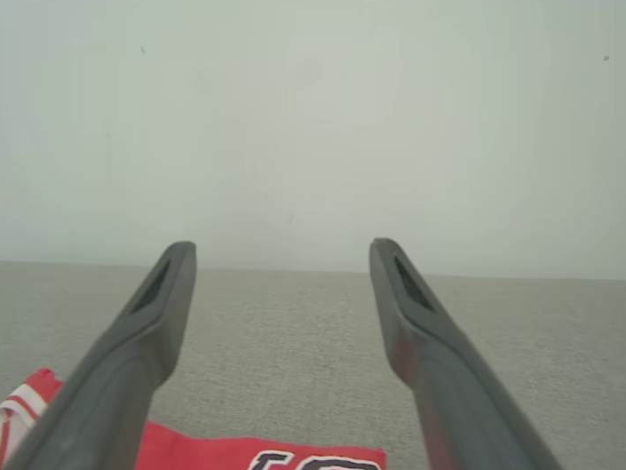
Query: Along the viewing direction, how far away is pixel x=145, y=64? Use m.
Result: 0.588 m
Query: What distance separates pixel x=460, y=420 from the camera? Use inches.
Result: 2.6 in
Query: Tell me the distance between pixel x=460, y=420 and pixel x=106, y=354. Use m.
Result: 0.060 m
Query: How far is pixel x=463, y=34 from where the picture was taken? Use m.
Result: 0.512 m
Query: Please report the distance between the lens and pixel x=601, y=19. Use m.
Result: 0.484 m
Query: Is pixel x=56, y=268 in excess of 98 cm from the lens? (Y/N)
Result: N
